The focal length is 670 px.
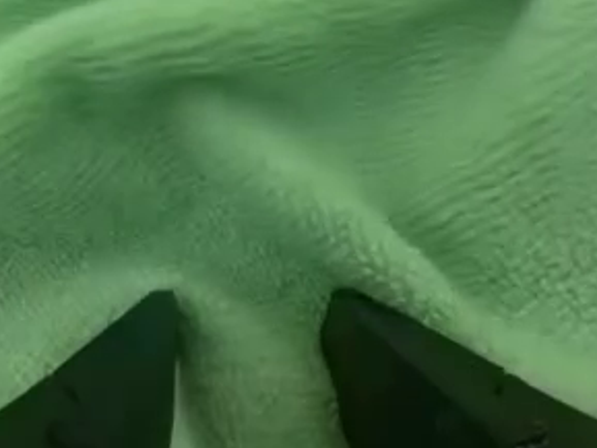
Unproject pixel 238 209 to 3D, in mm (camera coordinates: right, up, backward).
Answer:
(-10, 2, -108)

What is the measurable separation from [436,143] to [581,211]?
0.022m

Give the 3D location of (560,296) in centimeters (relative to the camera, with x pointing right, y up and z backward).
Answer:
(3.7, -1.0, -10.3)

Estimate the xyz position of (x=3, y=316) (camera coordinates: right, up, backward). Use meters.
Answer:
(-0.050, -0.016, -0.108)

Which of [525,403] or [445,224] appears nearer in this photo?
[525,403]

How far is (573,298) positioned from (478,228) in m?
0.016

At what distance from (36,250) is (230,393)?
0.040m

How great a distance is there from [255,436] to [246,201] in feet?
0.119

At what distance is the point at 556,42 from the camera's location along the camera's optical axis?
104 millimetres

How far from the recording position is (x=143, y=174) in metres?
0.109

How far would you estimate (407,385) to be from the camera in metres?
0.082

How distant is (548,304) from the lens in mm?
103

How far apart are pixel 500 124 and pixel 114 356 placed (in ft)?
0.217

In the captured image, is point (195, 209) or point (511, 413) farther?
point (195, 209)

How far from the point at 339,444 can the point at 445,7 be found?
69 mm

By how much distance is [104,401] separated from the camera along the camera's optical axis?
0.214 ft

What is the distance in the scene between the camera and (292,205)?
10.5 centimetres

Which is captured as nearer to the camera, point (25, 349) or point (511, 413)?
point (511, 413)

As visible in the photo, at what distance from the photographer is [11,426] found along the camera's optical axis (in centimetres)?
5.9

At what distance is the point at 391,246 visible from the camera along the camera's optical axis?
103mm

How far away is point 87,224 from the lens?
110 mm
